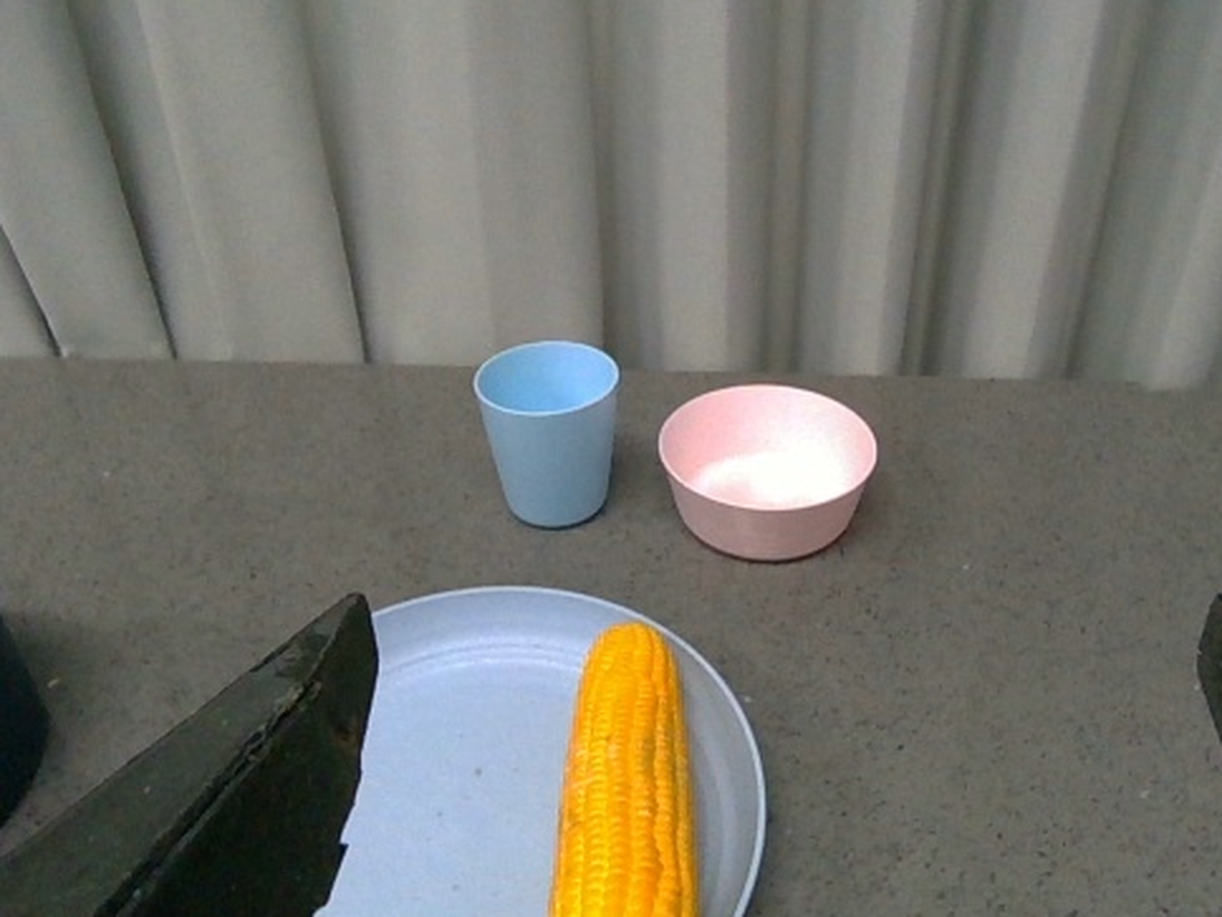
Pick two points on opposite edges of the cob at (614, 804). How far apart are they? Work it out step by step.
Physical span ≈ 4.5 cm
Edge pixels: (561, 804), (690, 804)
Apparent span = 690 - 561 = 129 px
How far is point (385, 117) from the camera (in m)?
0.633
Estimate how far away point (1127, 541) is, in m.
0.543
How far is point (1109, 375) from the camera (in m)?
0.729
